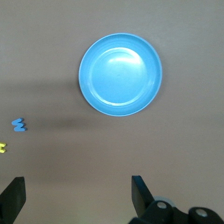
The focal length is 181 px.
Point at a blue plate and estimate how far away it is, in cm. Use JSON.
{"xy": [120, 75], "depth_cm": 45.0}
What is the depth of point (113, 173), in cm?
53.4
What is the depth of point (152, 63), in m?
0.43
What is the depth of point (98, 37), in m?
0.44
